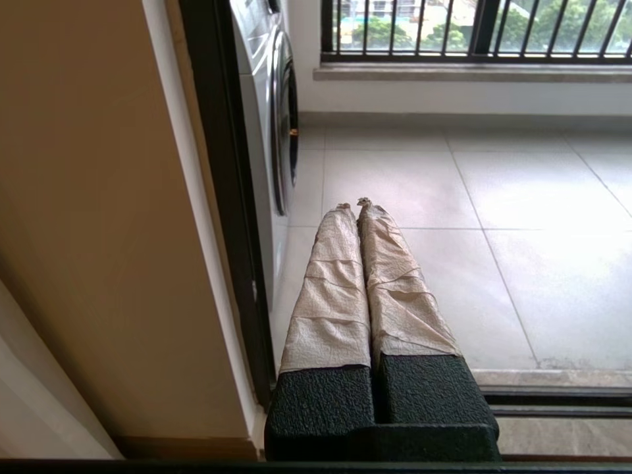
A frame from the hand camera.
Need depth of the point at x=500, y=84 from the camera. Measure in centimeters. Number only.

212.4

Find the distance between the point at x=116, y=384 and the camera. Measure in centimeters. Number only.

82.9

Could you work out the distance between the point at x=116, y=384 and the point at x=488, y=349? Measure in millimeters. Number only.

952

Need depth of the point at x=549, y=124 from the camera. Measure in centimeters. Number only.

219.6

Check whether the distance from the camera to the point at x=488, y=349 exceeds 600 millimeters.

yes

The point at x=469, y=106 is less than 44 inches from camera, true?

no

